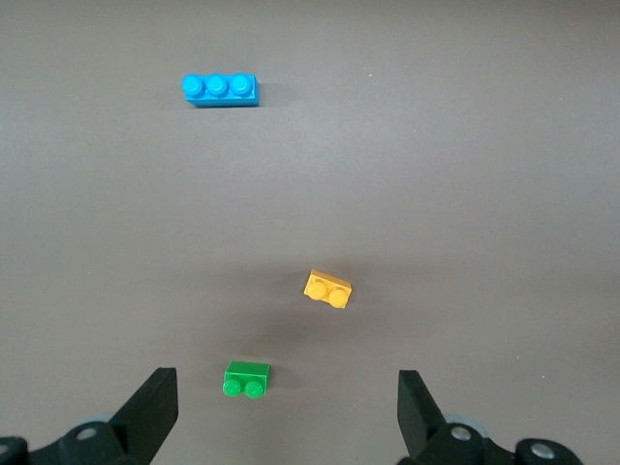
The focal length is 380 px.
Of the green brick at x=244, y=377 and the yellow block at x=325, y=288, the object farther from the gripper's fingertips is the green brick.
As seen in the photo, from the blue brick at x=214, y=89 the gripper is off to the right.
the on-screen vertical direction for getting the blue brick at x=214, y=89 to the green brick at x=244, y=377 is down
